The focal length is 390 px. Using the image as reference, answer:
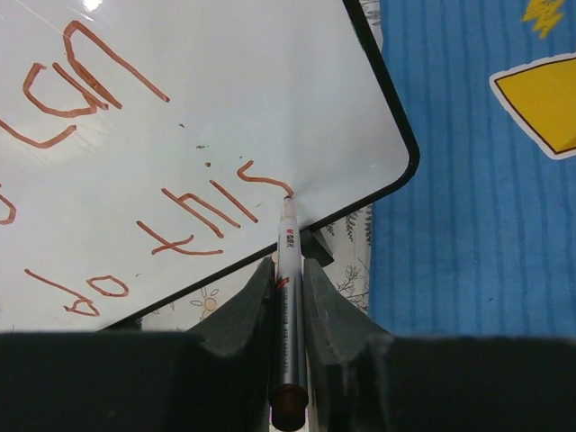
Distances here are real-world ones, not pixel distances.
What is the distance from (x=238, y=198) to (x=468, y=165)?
0.133m

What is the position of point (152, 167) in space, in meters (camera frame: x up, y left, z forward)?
(0.024, 0.066, 0.192)

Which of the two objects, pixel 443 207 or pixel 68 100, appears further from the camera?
pixel 443 207

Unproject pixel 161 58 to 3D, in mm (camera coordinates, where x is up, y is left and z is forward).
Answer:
(64, 51, 159)

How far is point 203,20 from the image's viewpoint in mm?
151

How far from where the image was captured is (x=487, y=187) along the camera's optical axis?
8.59 inches

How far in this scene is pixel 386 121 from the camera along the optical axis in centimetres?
19.0

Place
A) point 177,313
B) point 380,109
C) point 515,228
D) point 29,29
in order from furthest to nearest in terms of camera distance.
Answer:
point 177,313 → point 515,228 → point 380,109 → point 29,29

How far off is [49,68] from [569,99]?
25.8cm

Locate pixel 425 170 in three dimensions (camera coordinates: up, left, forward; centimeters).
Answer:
(2.7, -8.2, 23.1)

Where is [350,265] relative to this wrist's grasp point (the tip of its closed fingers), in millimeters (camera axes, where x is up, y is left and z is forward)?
(-11, -38, 98)

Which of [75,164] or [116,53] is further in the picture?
[75,164]

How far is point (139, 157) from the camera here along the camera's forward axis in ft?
0.614

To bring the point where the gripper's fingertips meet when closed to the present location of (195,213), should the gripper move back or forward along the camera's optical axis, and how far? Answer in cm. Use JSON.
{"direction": "forward", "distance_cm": 6.4}

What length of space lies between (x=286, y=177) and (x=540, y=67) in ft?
0.525

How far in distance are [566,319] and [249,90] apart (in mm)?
192

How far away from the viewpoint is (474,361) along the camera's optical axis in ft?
0.107

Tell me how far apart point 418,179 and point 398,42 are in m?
0.089

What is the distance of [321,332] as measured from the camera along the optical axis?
0.262 feet

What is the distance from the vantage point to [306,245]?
230mm

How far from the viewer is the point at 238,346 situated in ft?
0.226

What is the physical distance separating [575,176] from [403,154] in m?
0.093

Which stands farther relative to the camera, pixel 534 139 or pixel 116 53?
pixel 534 139

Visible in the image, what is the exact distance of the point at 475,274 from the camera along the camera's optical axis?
0.690ft

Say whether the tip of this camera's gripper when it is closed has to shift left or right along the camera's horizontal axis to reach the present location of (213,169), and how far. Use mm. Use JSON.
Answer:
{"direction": "left", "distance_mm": 39}

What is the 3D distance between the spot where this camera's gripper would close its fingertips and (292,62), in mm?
87

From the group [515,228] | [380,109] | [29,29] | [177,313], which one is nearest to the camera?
[29,29]
